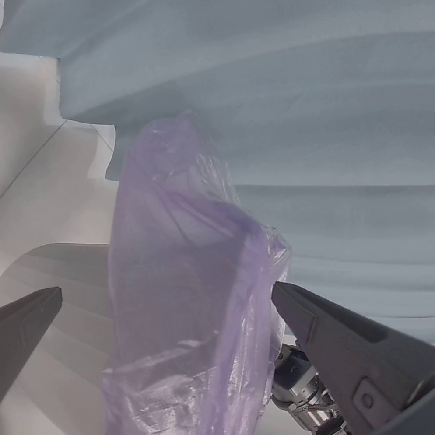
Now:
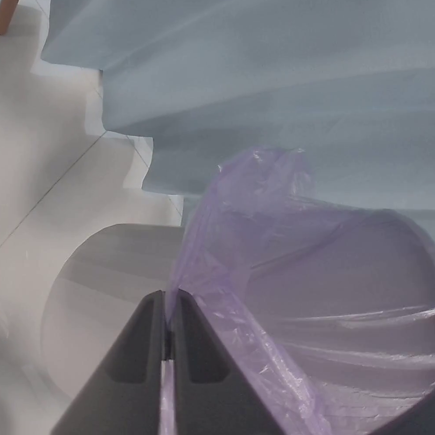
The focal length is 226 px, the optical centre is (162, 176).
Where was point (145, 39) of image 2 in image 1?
[99, 23]
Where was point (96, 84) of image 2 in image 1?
[55, 72]
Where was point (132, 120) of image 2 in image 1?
[87, 106]
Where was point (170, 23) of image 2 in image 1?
[122, 6]
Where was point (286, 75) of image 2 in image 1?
[234, 50]
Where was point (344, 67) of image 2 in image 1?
[293, 39]
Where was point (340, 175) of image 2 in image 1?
[301, 152]
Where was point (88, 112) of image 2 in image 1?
[48, 101]
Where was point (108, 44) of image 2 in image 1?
[61, 31]
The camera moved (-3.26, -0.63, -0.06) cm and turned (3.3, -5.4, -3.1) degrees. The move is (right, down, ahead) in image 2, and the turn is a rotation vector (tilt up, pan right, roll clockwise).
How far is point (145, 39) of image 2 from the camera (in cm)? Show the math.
In image 1: (99, 23)
Lens distortion: too large to triangulate
Depth by eye ≈ 35.7 cm
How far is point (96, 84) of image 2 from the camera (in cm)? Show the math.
In image 1: (55, 72)
Lens distortion: too large to triangulate
Depth by eye ≈ 50.8 cm
